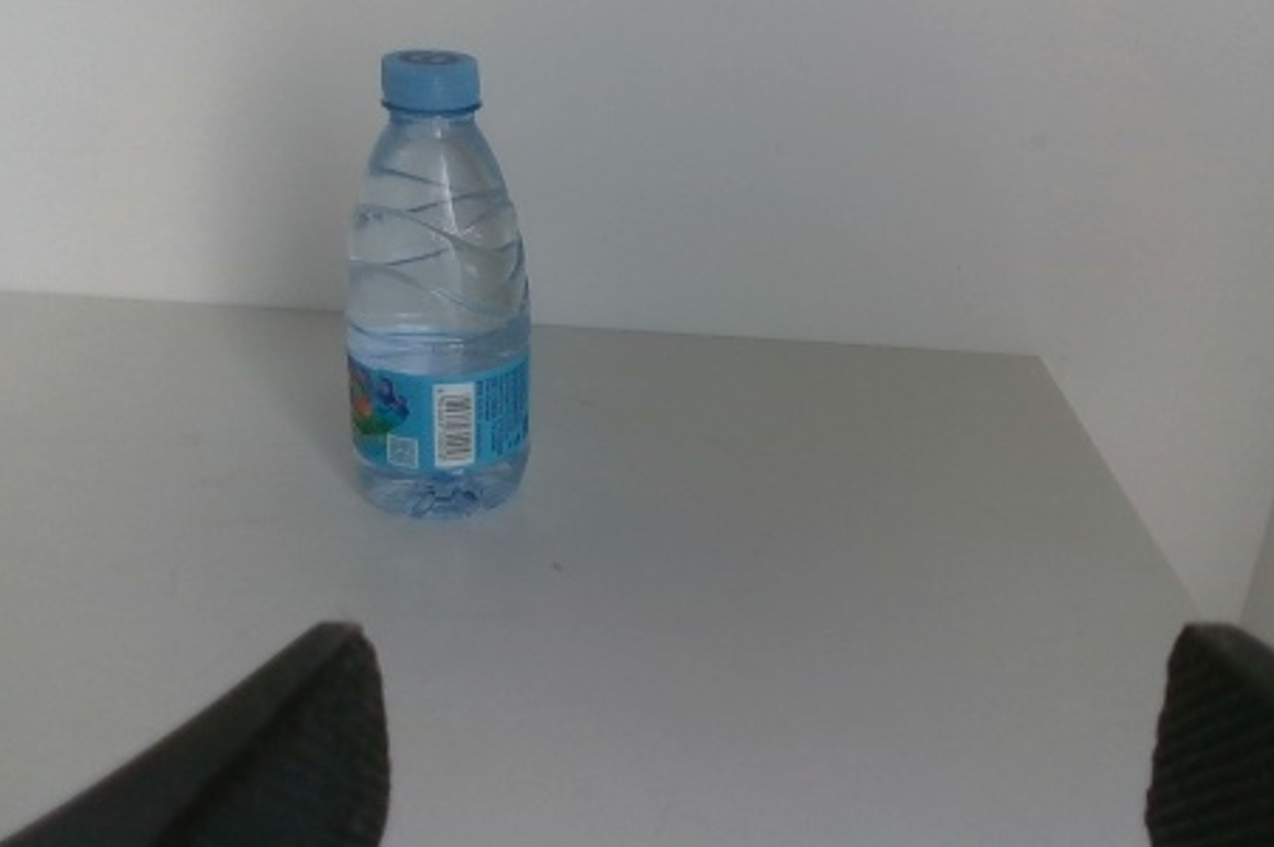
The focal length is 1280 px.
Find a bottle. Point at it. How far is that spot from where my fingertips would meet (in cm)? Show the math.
Where the fingertips would meet: at (783, 705), depth ≈ 11.9 cm
Bottle: at (439, 292), depth ≈ 45.9 cm
Forward = object depth − fingertip depth = 45.9 − 11.9 = 34.0 cm
Right of the fingertips ≈ -10.5 cm
Down from the fingertips ≈ -5.8 cm
Total distance = √(forward² + right² + down²) = √(34.0² + (-10.5)² + (-5.8)²) = 36.1 cm
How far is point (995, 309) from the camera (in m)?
0.67
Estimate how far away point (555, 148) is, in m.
0.63
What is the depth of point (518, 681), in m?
0.40
